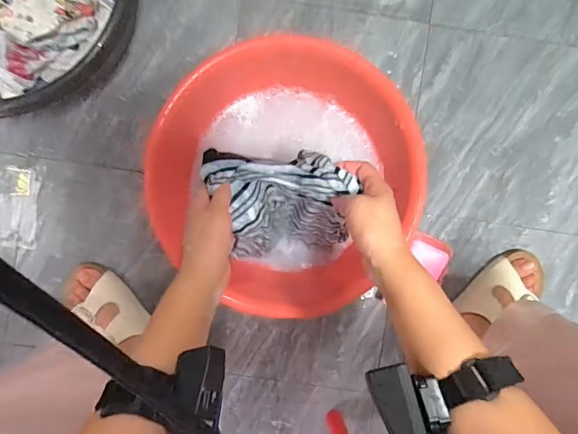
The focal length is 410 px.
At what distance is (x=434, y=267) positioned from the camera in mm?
652

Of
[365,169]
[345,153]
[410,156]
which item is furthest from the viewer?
[345,153]

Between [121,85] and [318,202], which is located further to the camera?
[121,85]

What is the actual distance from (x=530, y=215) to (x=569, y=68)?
24.7 centimetres

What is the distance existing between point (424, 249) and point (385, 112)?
0.230 meters

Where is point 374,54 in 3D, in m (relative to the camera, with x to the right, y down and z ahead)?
(0.138, -0.260, 0.655)

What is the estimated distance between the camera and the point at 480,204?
26.58 inches

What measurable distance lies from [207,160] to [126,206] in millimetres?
321

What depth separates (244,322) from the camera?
0.659 metres

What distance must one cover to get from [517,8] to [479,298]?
468 millimetres

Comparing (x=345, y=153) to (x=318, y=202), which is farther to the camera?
(x=345, y=153)

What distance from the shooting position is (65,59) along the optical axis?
0.624 m

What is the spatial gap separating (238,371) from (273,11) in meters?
0.588

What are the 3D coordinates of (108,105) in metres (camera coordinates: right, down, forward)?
(-0.298, -0.183, 0.674)

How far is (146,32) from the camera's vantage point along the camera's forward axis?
65.9cm

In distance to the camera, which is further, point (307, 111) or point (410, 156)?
point (307, 111)

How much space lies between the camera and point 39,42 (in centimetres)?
57.6

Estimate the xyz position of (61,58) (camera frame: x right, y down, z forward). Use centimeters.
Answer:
(-34.5, -24.0, 61.9)

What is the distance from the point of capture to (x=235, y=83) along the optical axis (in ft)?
1.821

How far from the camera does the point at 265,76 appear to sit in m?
0.565

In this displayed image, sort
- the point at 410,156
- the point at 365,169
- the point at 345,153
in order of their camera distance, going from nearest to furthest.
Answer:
the point at 365,169 < the point at 410,156 < the point at 345,153

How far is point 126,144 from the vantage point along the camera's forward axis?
67.9 cm

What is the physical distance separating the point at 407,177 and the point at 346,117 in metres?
0.144
